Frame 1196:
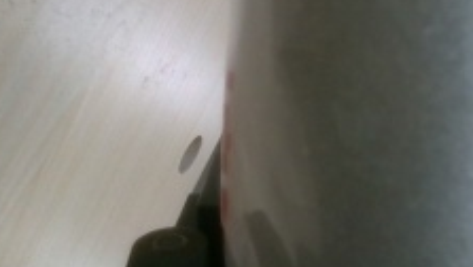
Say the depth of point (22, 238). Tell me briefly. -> Along the camera's viewing axis, point (22, 238) is 322 millimetres out.
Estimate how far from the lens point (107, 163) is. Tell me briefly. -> The range from the camera to point (107, 163) is 383 millimetres.
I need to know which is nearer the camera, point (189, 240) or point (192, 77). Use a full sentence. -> In the depth comparison of point (189, 240) and point (192, 77), the closer one is point (189, 240).
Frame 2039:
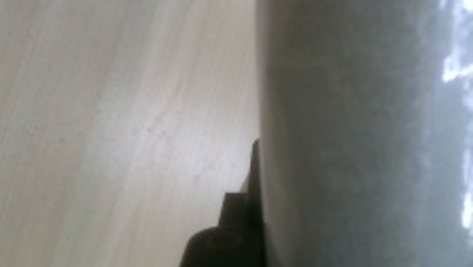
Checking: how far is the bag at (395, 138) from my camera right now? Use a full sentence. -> The bag at (395, 138) has a depth from the camera of 56 millimetres.
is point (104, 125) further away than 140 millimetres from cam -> Yep
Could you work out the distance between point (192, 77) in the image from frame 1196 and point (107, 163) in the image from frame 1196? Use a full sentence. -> Taking depth into account, point (192, 77) in the image from frame 1196 and point (107, 163) in the image from frame 1196 are 122 millimetres apart.
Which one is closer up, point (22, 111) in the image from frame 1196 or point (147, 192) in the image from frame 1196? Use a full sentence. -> Of point (147, 192) in the image from frame 1196 and point (22, 111) in the image from frame 1196, the one nearer the lens is point (22, 111) in the image from frame 1196.
